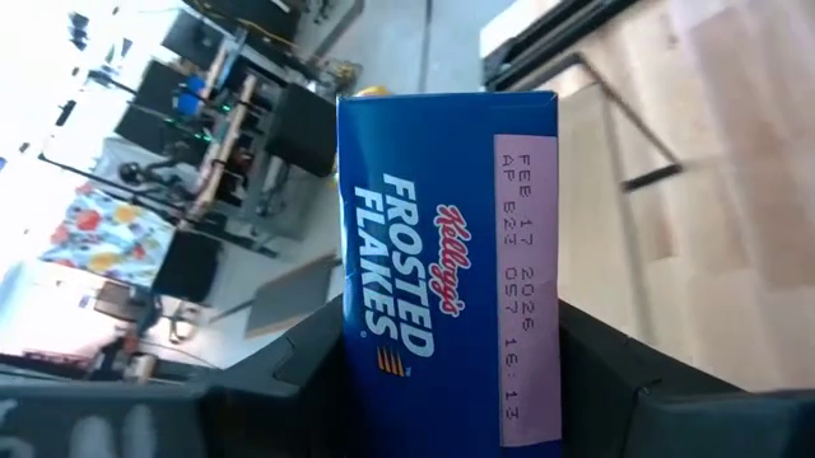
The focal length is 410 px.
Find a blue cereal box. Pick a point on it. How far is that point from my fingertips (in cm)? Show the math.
Where the fingertips would meet: pixel (448, 304), depth ≈ 11.0 cm
Blue cereal box: pixel (448, 157), depth ≈ 7.4 cm
Forward = object depth - fingertip depth = 7.4 - 11.0 = -3.6 cm
Right of the fingertips ≈ -0.3 cm
Down from the fingertips ≈ -3.2 cm
Total distance = √(forward² + right² + down²) = √((-3.6)² + (-0.3)² + (-3.2)²) = 4.8 cm
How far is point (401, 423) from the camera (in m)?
0.07
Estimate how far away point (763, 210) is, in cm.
31.9
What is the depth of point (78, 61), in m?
3.67
